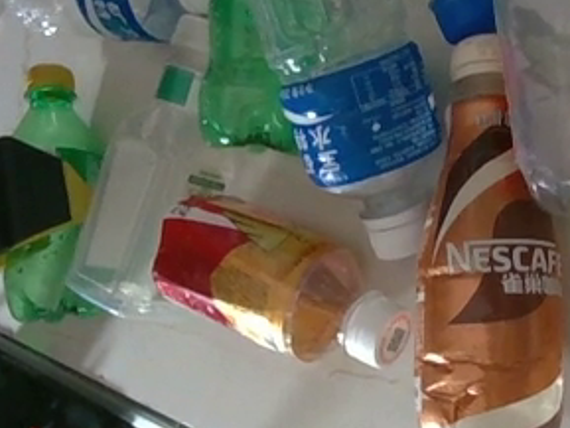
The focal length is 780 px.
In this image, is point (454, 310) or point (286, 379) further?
point (286, 379)

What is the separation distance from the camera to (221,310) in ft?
1.218

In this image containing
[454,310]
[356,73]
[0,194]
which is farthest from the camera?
[0,194]

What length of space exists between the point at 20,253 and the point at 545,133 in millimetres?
310

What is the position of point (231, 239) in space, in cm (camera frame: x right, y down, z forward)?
(-2.5, 1.2, 37.1)

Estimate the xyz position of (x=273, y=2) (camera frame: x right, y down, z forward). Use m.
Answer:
(-0.004, -0.085, 0.319)

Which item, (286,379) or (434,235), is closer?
(434,235)

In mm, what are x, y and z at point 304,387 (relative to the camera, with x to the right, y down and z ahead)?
(11, 92, 407)

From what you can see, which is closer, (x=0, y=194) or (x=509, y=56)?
(x=509, y=56)

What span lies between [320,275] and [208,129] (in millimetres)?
95

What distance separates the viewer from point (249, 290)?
14.08 inches

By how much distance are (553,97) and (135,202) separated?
0.748 feet

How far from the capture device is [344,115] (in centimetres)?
31.7

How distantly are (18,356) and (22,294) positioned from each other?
127 millimetres

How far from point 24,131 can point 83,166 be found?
0.045 m

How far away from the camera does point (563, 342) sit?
0.315 metres

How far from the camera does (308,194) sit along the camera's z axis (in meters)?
0.409

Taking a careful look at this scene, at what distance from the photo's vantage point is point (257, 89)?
0.367 metres

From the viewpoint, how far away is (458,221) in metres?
0.298

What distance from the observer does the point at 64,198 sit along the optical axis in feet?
1.425

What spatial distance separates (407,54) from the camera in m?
0.324

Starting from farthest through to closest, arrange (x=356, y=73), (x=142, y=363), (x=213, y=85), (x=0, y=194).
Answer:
1. (x=142, y=363)
2. (x=0, y=194)
3. (x=213, y=85)
4. (x=356, y=73)

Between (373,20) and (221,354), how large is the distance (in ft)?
0.703
